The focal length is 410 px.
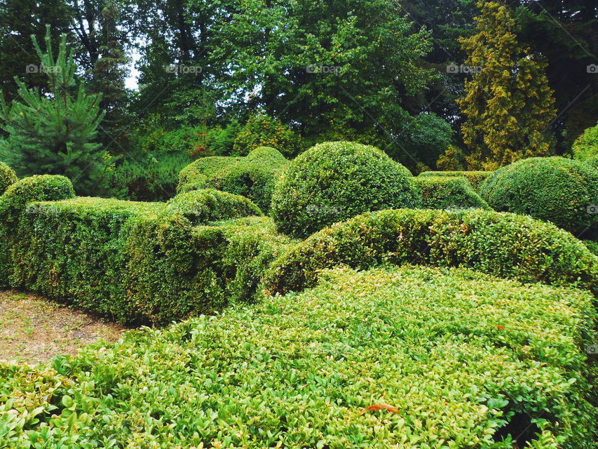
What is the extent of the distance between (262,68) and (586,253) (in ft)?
56.2

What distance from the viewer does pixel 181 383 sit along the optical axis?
2.04 m

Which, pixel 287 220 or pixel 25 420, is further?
pixel 287 220

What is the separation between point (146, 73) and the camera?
2232cm

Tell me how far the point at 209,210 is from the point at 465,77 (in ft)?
73.7

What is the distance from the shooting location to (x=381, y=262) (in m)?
4.53

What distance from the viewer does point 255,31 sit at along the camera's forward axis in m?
19.7

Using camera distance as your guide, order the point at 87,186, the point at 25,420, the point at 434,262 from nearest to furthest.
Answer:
the point at 25,420 < the point at 434,262 < the point at 87,186

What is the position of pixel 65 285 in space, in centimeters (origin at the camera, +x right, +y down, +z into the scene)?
(-426, 111, 764)

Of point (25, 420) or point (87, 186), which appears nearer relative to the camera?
point (25, 420)

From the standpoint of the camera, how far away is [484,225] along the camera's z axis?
4.39 m

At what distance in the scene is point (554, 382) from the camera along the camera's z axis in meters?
2.08

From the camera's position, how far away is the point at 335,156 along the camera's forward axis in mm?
5438

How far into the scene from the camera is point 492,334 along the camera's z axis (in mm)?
2600

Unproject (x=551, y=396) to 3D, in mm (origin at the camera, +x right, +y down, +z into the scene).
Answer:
(1264, 862, 2025)

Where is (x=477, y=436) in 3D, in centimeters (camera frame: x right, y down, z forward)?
(74, 88, 169)

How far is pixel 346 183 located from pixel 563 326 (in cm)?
305

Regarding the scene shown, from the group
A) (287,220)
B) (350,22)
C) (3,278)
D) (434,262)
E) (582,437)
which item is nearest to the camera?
(582,437)

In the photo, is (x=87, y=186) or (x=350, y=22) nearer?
(x=87, y=186)

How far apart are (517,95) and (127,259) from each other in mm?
20002

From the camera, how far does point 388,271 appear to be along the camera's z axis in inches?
166

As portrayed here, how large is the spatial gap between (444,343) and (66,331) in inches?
245

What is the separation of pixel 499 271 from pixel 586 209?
5589mm
